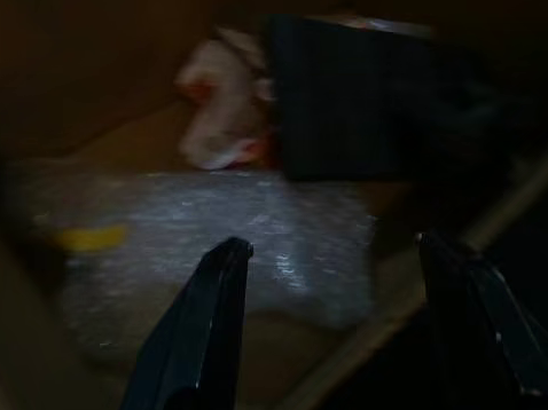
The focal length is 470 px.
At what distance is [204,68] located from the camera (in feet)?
1.39

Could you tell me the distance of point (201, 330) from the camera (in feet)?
0.25

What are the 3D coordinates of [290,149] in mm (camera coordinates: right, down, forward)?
(13, -42, 347)

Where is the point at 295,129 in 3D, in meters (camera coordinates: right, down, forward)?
(0.017, -0.058, 0.355)

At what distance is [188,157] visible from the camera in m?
0.39

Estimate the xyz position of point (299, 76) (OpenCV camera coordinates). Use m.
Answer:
(0.022, -0.105, 0.373)

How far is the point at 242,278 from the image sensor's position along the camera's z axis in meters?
0.10

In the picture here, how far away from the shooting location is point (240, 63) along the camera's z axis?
42.6 cm

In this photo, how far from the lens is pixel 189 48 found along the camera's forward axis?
420mm

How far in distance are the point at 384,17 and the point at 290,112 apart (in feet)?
0.79

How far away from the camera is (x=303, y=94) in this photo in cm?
36.9

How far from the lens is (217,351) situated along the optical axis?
0.260 feet

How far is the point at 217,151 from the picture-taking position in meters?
0.40
